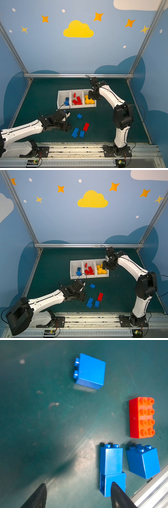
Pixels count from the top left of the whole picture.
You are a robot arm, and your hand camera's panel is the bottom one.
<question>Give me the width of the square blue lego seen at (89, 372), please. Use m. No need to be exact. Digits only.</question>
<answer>0.04</answer>
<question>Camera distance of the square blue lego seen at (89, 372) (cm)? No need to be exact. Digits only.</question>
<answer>13</answer>
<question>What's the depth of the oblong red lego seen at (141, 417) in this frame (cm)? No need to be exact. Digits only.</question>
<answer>16</answer>
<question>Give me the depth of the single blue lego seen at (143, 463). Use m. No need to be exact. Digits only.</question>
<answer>0.15</answer>
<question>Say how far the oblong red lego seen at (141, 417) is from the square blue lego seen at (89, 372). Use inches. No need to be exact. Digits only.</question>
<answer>4</answer>
